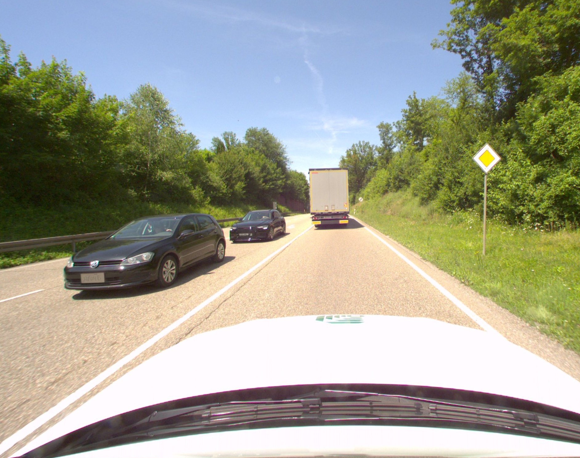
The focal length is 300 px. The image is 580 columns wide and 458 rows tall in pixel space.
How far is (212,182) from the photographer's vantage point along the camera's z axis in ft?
118

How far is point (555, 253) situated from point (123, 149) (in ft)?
86.9

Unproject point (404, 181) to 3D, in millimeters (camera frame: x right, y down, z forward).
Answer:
(11979, -4813, 29316)

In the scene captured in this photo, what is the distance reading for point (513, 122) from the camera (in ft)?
38.8

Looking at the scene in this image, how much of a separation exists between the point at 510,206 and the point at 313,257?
7.94 m

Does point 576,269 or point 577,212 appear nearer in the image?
point 576,269

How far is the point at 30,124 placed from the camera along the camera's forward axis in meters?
14.3

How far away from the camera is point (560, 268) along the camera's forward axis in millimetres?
5203

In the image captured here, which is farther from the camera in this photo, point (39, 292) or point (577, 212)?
point (577, 212)

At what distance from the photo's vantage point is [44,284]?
25.2ft

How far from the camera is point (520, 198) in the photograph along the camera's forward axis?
9.98 meters

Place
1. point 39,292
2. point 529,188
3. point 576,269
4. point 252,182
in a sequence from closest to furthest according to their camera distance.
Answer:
point 576,269, point 39,292, point 529,188, point 252,182

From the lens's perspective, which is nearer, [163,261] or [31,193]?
[163,261]

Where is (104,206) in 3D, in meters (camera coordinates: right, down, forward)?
(-10.90, -1.43, 19.99)

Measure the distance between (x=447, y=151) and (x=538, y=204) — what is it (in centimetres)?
1140

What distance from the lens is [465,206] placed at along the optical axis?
51.3 ft

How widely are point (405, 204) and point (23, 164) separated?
2390 centimetres

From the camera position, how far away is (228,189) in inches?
1609

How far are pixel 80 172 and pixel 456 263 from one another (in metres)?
19.8

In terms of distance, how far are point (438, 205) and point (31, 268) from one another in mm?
18312

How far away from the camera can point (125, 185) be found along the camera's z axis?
24233mm

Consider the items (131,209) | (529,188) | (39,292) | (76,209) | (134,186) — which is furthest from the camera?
(134,186)

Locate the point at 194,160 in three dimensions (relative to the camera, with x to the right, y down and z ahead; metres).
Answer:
(-10.88, -8.11, 36.96)
